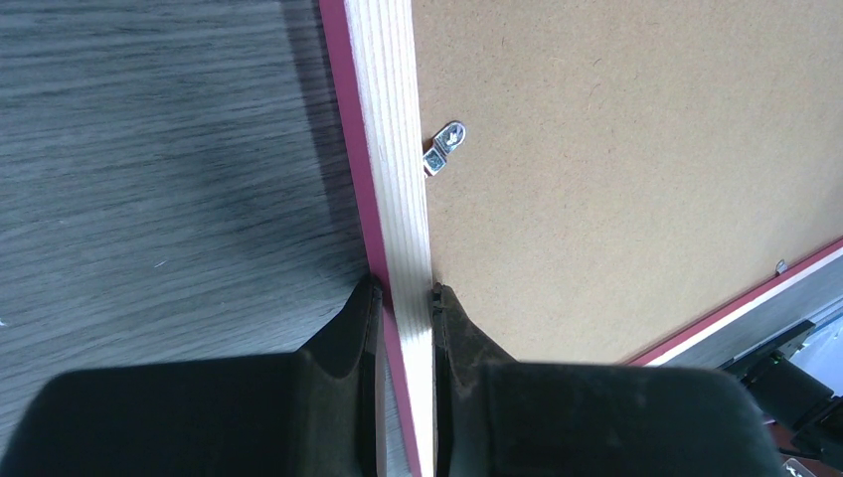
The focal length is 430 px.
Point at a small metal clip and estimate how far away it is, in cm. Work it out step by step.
Pixel: (448, 138)
Endpoints: (425, 170), (461, 122)
Apparent size = √((461 − 425)² + (170 − 122)²) = 60 px
Physical size ≈ 1.8 cm
Distance from the camera = focal length × physical size ÷ apparent size = 430 × 1.8 ÷ 60 = 12.9 cm
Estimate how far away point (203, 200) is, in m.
0.109
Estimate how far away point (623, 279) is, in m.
0.223
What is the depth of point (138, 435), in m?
0.031
